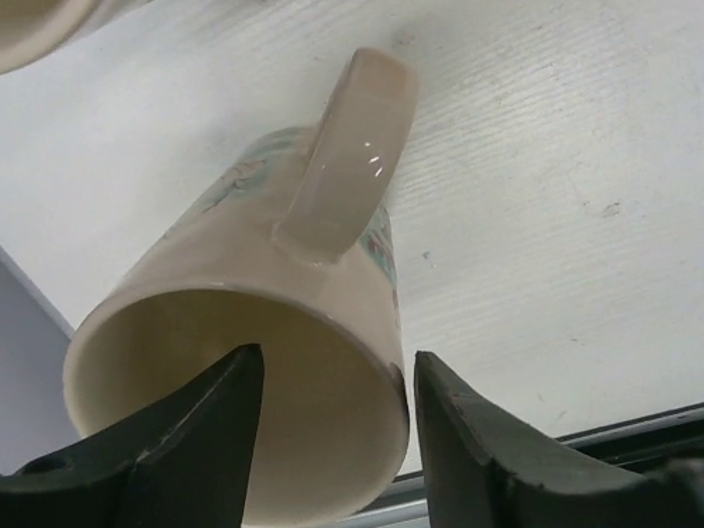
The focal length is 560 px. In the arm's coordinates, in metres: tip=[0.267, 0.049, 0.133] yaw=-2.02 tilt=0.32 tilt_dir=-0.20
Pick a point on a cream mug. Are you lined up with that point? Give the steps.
Cream mug: at (276, 262)
Going straight down, the gripper lands at: (368, 189)
Error right in the image ~ -0.013 m
Error up in the image ~ 0.031 m, after correcting for the viewing angle (in raw pixels, the point is below the landing spot)
Image right, in the arm's axes = (cos(yaw), sin(yaw)) = (cos(-2.02), sin(-2.02)) = (-0.434, -0.901)
Image up, in the arm's axes = (-sin(yaw), cos(yaw)) = (0.901, -0.434)
Move = error right * image right + error up * image up = -0.013 * (-0.434, -0.901) + 0.031 * (0.901, -0.434) = (0.034, -0.002) m
Target = tip + move = (0.267, 0.049) + (0.034, -0.002) = (0.301, 0.047) m
Distance to move = sqrt(0.034**2 + (-0.002)**2) = 0.034 m
Lined up (within 0.02 m)? 0.034 >= 0.02, so no
